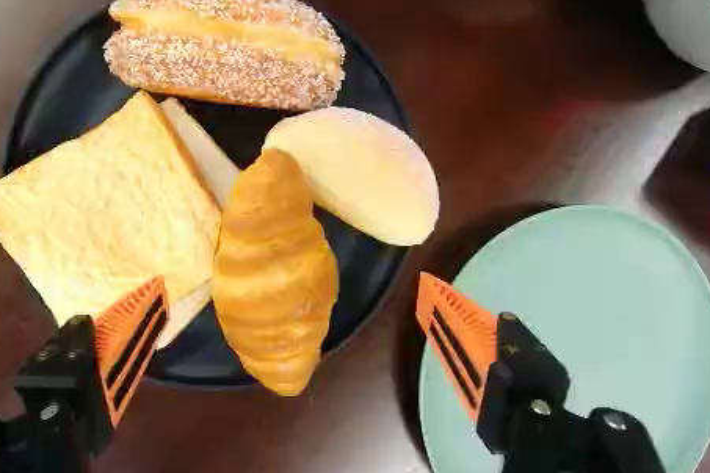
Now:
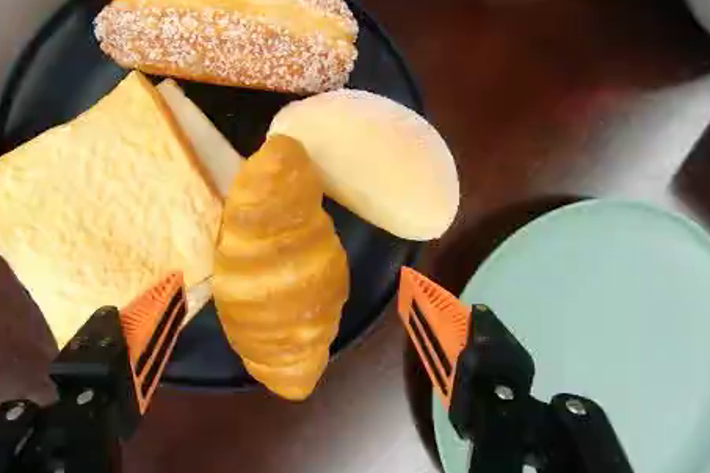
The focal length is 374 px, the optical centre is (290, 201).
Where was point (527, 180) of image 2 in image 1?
[504, 189]
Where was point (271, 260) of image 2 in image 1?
[266, 263]
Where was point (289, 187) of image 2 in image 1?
[282, 196]
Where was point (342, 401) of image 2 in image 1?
[334, 400]
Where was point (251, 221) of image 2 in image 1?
[248, 228]
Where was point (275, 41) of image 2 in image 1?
[269, 64]
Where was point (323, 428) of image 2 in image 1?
[316, 425]
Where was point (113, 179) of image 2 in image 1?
[120, 189]
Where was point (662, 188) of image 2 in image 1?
[632, 196]
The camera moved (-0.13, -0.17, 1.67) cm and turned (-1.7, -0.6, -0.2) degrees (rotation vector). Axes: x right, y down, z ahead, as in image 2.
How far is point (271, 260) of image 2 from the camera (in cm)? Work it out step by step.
Same point in image 1: (266, 263)
Lens distortion: small
With the camera's turn undone = (266, 263) rotated by (1.7, 0.6, 0.2) degrees = (270, 252)
Parallax in y = 252 − 260 = -8 px, too small to triangulate
Depth ≈ 16.6 cm
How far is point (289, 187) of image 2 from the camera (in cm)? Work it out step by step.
Same point in image 1: (282, 196)
Lens distortion: small
With the camera's turn undone = (282, 196) rotated by (1.7, 0.6, 0.2) degrees = (286, 185)
Parallax in x = 286 − 289 = -3 px, too small to triangulate
Depth ≈ 17.2 cm
